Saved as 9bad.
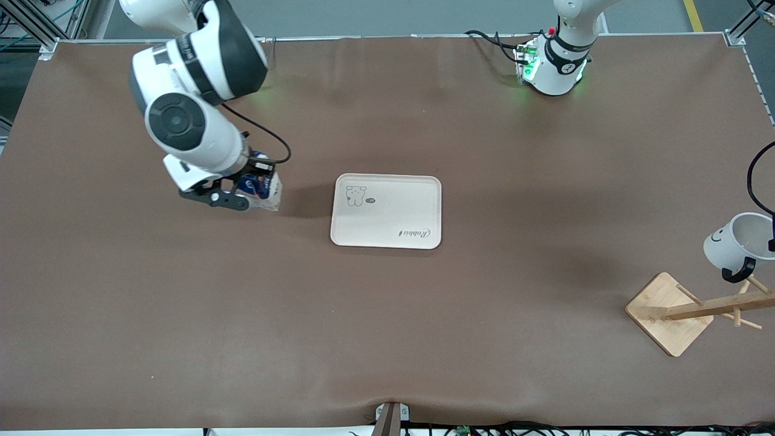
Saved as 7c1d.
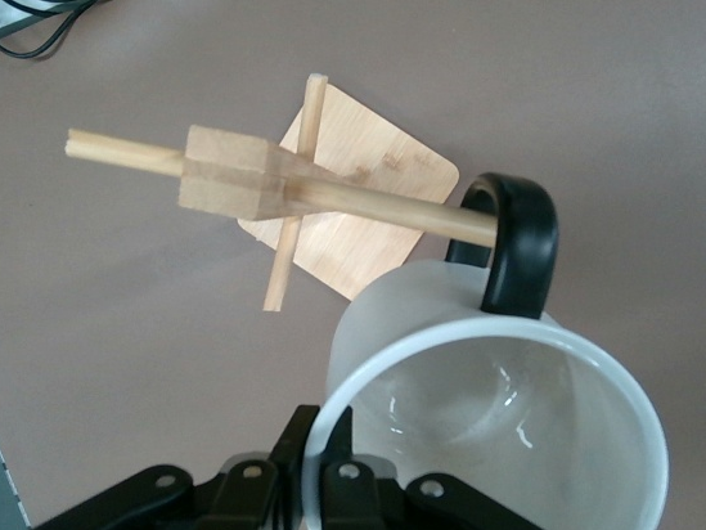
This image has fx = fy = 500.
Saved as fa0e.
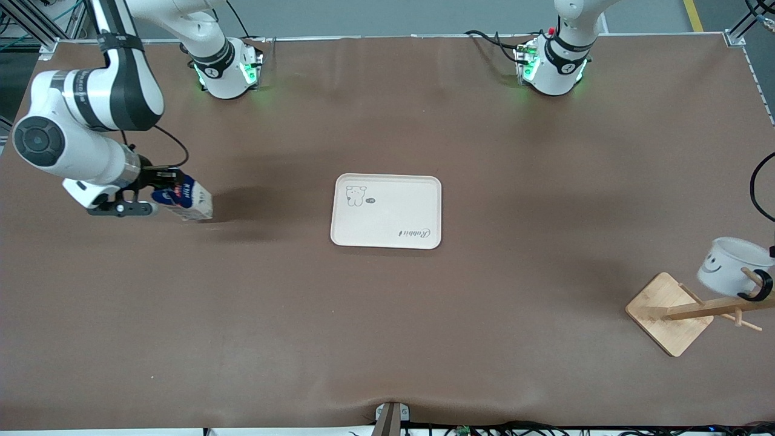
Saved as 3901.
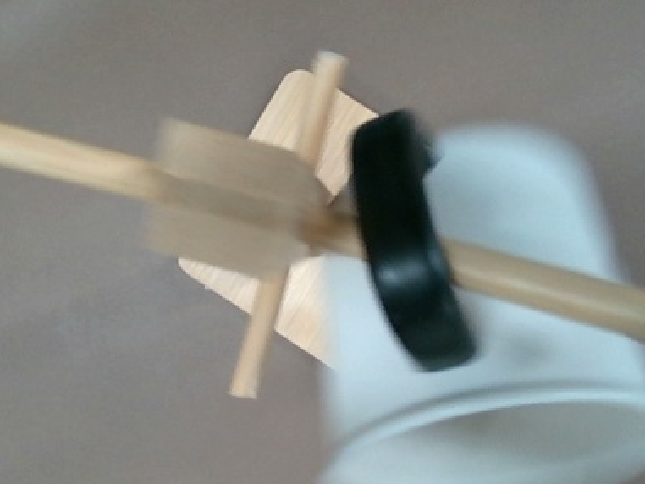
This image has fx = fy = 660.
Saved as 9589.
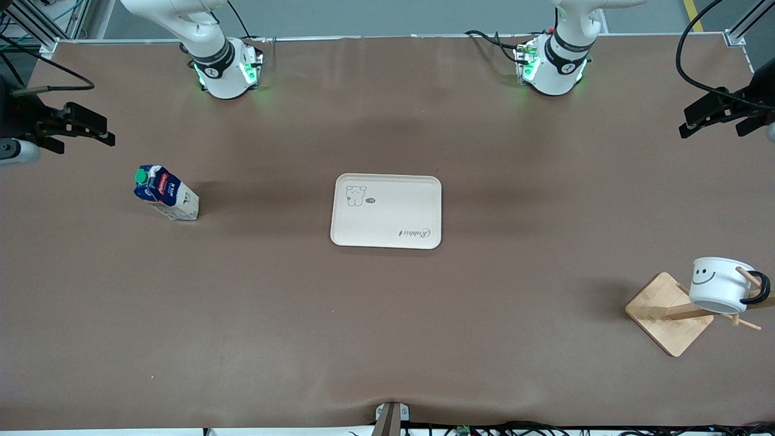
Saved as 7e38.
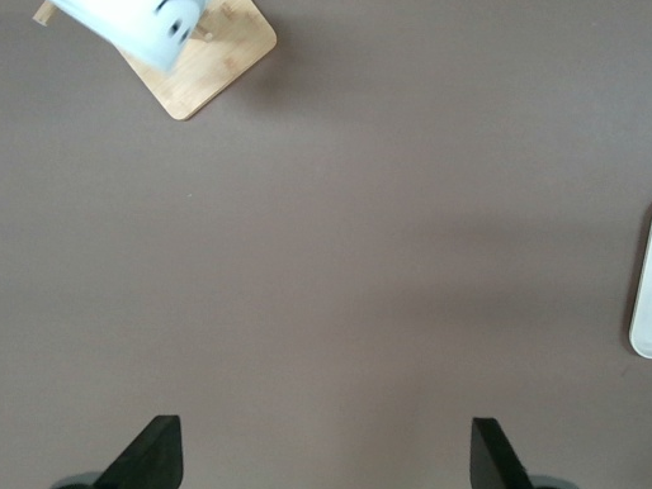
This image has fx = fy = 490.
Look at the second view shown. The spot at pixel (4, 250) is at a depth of 53 centimetres.
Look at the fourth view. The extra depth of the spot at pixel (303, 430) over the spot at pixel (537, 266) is 33 centimetres.
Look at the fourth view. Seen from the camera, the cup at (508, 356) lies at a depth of 15 centimetres.
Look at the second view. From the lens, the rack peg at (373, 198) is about 17 centimetres away.
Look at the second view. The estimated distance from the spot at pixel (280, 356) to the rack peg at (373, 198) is 37 centimetres.
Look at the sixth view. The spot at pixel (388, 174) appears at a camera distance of 62 centimetres.
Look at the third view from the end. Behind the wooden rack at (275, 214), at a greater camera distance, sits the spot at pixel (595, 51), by 32 centimetres.
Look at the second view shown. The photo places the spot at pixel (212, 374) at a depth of 52 centimetres.
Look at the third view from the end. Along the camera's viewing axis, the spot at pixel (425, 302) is 13 centimetres out.
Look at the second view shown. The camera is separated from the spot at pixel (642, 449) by 14 centimetres.
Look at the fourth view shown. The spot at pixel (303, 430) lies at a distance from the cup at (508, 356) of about 33 centimetres.
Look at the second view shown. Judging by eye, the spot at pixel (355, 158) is 47 centimetres from the camera.
